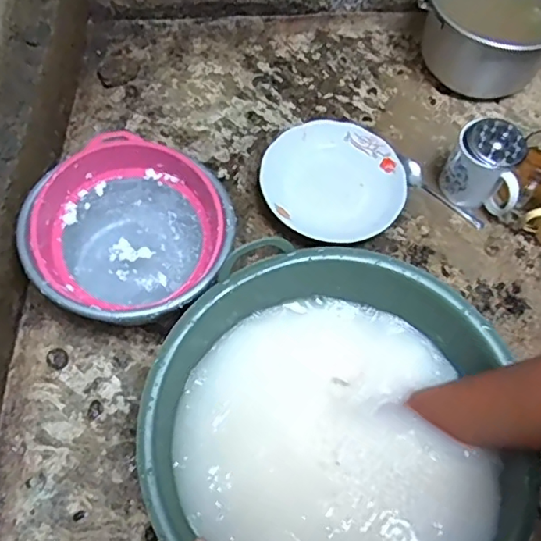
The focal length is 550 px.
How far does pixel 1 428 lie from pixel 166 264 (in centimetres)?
26.1

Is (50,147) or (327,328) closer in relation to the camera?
(327,328)

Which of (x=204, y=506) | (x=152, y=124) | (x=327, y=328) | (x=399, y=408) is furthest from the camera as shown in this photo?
(x=152, y=124)

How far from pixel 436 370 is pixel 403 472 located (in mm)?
127

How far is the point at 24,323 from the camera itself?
0.67m

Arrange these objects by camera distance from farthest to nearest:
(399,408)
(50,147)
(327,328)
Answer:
(50,147)
(327,328)
(399,408)

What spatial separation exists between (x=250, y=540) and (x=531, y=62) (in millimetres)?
724

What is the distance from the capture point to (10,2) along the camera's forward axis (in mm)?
712

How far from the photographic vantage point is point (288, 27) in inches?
36.75

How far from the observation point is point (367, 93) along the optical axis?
87.5 centimetres

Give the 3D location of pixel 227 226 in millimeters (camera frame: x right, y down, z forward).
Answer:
(-49, -50, 629)

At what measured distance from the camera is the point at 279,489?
20.28 inches

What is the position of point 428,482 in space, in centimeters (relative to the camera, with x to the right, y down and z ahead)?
(14.7, 19.6, 50.8)

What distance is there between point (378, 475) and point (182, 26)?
2.483 ft

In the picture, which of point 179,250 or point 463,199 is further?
point 463,199

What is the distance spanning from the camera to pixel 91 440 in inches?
24.20

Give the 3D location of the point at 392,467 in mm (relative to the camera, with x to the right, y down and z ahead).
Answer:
(116, 187, 521)

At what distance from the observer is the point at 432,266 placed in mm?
741

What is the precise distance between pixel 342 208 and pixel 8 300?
438 mm

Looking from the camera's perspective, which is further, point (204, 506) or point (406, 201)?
point (406, 201)

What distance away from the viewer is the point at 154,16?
36.03 inches

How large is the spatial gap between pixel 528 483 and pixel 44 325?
556mm

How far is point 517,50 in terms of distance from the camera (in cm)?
75.2
